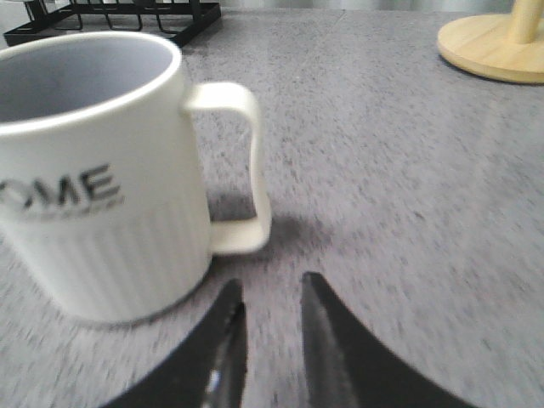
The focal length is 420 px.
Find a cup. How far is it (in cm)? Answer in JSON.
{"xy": [104, 216], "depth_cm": 13.3}
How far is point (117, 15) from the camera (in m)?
0.551
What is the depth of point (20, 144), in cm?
10.9
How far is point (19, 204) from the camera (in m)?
0.126
